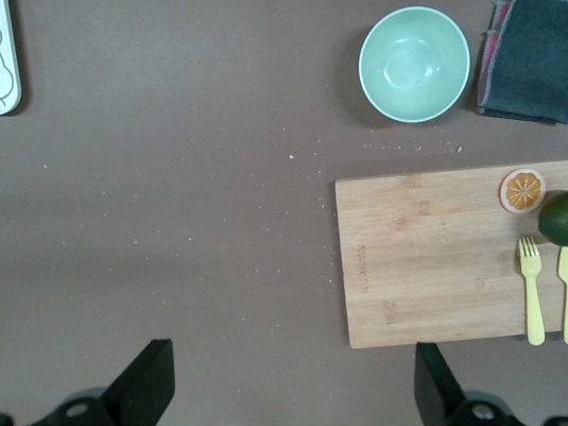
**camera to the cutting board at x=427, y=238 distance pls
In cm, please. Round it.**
53

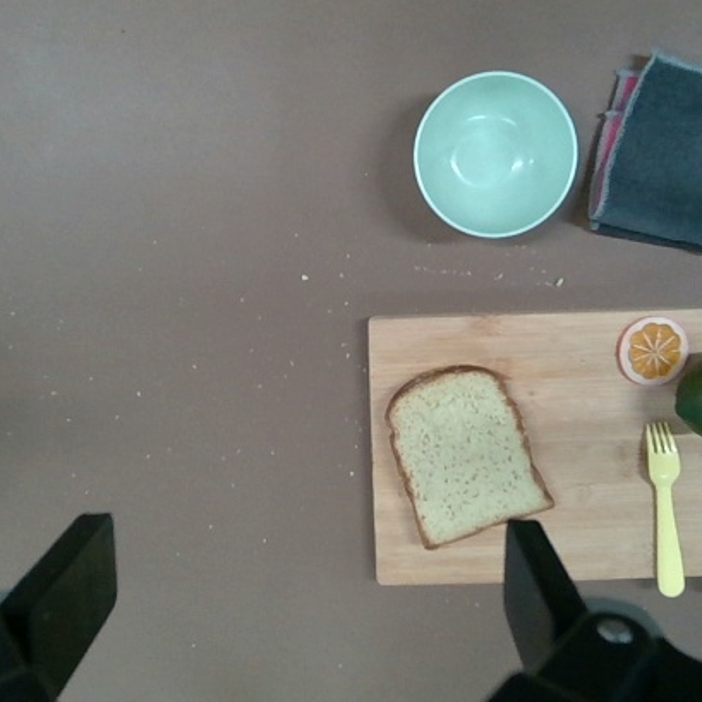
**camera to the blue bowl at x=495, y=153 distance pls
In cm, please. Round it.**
52

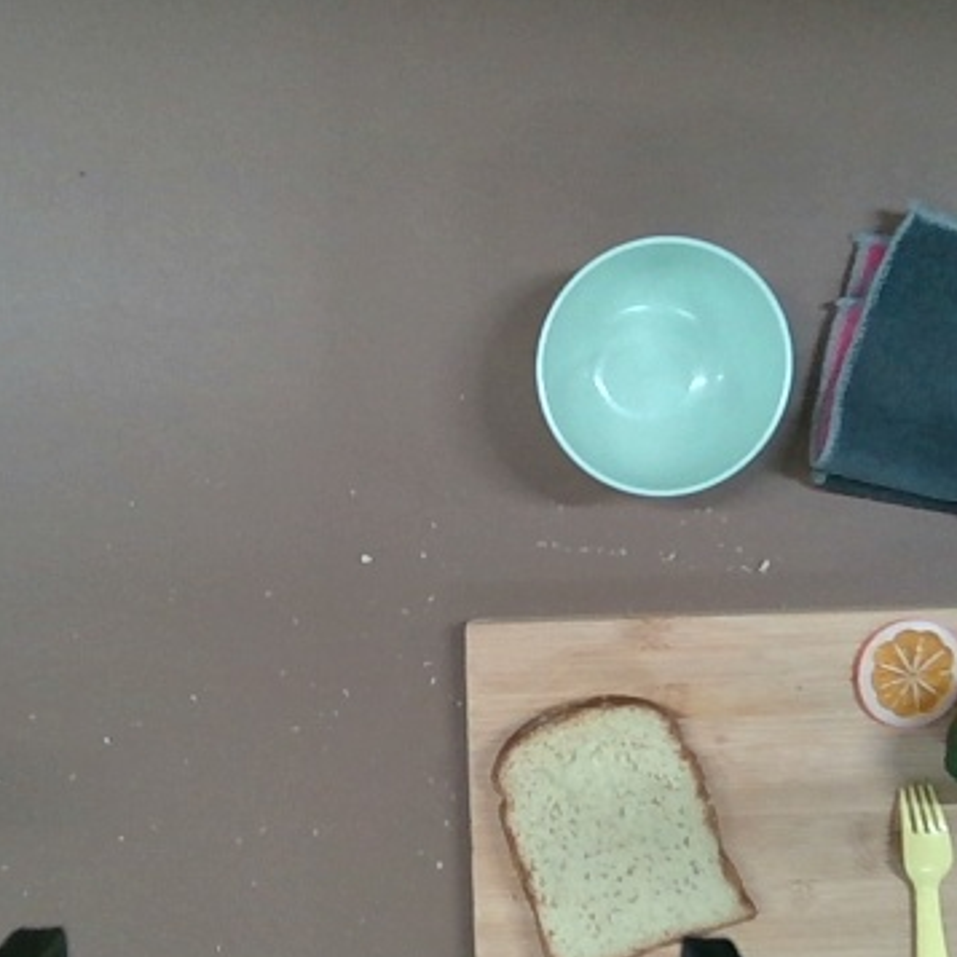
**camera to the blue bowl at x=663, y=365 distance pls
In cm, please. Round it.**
52

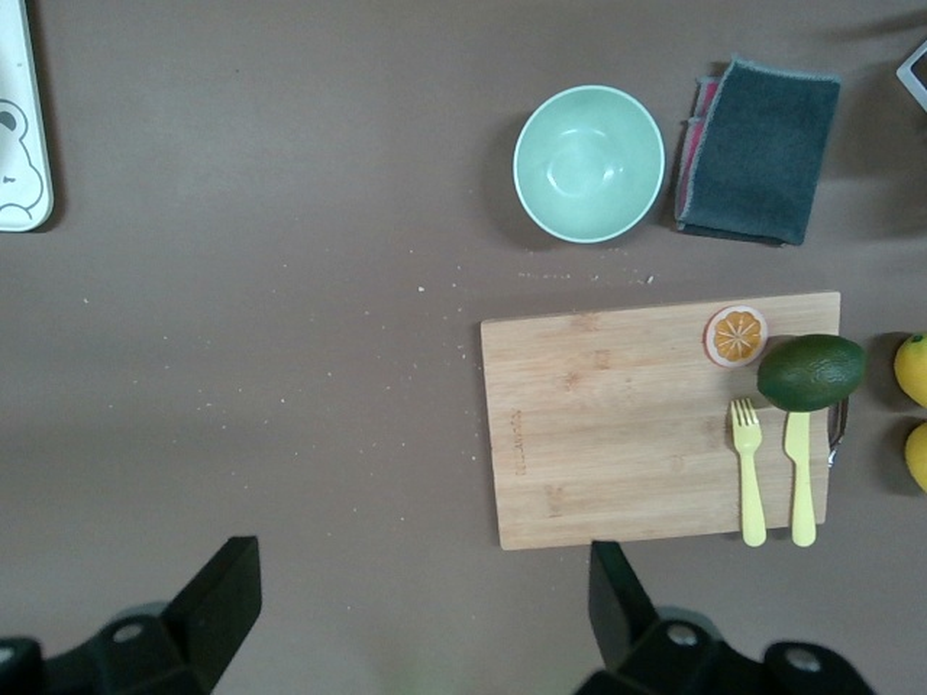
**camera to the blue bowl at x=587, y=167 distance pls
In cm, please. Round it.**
48

